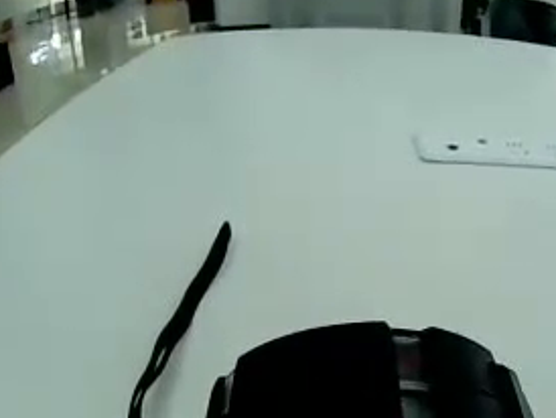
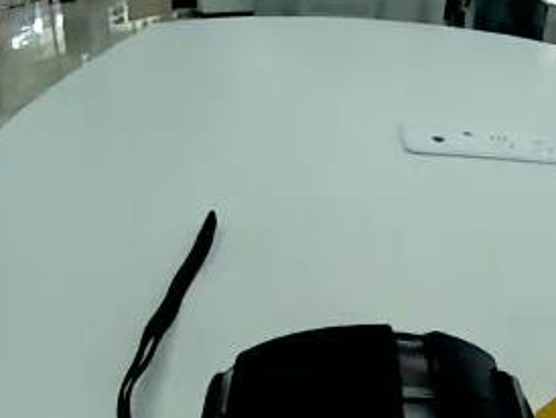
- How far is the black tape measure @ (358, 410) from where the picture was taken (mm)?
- 71 millimetres.
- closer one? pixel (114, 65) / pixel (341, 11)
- Pixel (114, 65).
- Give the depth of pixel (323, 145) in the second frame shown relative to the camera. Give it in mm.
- 338 millimetres.
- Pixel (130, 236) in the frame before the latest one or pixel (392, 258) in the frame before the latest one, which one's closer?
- Pixel (392, 258) in the frame before the latest one.
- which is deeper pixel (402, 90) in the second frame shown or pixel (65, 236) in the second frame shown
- Pixel (402, 90) in the second frame shown.
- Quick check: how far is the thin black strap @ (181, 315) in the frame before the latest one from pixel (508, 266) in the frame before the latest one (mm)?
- 178 millimetres.
